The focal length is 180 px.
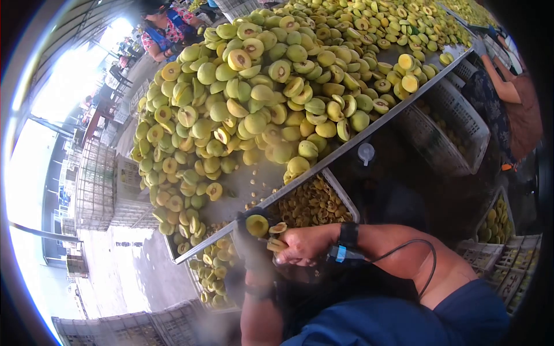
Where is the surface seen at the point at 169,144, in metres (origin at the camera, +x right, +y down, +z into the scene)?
(-0.375, -0.124, 0.519)

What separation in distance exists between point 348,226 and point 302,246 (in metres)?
0.095

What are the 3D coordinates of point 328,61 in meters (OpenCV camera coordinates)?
(0.139, -0.334, 0.401)

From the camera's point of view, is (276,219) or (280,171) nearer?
(280,171)

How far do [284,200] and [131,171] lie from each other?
1.047m

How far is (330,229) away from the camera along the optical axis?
31.9 centimetres

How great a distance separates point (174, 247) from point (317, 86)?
75.0 centimetres

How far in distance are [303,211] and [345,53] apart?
23.88 inches

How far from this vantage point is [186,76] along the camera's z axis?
38.8cm

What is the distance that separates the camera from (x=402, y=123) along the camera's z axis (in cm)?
63.0

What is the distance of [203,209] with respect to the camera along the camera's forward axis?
0.605 meters

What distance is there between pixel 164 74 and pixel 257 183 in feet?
1.490

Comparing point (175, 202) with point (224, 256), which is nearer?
point (175, 202)

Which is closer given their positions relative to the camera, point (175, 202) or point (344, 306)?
point (344, 306)

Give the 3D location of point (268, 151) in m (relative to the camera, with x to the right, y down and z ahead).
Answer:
(-0.029, -0.085, 0.518)

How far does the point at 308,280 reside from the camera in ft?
2.443

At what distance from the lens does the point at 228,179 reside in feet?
1.955

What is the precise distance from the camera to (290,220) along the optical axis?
2.361 feet

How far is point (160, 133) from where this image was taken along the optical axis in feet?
1.573

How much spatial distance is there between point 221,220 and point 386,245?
488mm

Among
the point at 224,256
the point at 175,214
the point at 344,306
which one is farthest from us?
the point at 224,256

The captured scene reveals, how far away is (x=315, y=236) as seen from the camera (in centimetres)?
31.9

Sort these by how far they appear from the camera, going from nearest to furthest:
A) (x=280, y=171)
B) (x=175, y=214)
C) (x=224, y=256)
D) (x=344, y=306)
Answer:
(x=344, y=306), (x=280, y=171), (x=175, y=214), (x=224, y=256)
